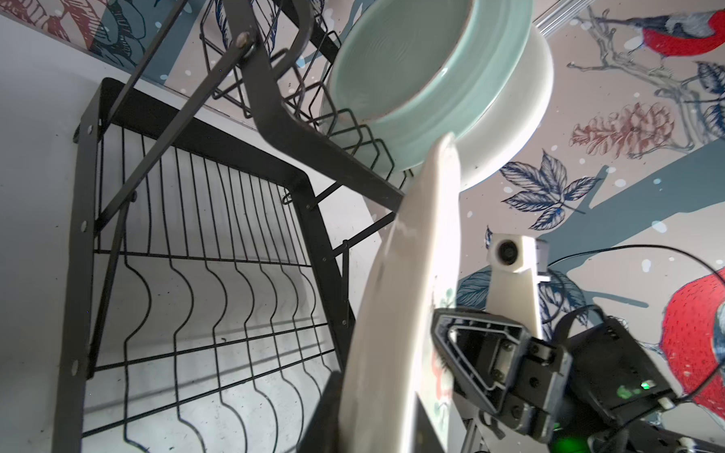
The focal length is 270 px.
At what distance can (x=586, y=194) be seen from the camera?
1.969 ft

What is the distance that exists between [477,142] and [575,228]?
562mm

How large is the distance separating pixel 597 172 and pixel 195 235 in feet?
2.53

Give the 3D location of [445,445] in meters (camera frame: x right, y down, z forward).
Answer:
(0.019, 0.047, 0.062)

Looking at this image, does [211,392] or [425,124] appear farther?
[211,392]

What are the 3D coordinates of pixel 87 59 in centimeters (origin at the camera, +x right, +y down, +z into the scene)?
(-33.6, -19.1, 34.1)

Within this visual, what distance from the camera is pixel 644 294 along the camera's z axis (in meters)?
0.54

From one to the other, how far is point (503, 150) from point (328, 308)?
317mm

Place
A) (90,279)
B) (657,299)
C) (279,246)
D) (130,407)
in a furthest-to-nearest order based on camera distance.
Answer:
(657,299) > (279,246) > (130,407) > (90,279)

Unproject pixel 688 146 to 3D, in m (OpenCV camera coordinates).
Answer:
(0.636, -0.146, 0.519)

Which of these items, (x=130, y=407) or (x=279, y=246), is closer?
(x=130, y=407)

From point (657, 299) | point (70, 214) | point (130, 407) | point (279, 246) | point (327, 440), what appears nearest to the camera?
point (327, 440)

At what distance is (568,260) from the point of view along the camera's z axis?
60.9cm

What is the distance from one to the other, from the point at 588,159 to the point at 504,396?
2.059 ft

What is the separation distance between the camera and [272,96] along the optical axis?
122 mm

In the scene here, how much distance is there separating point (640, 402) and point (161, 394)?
396 millimetres

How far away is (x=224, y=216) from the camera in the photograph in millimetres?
365

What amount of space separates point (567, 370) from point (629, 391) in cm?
7.3

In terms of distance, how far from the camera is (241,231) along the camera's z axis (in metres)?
0.37

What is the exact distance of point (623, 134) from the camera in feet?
1.88

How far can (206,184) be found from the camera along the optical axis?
0.37 metres

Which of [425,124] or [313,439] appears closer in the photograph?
[313,439]

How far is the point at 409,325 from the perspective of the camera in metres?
0.07
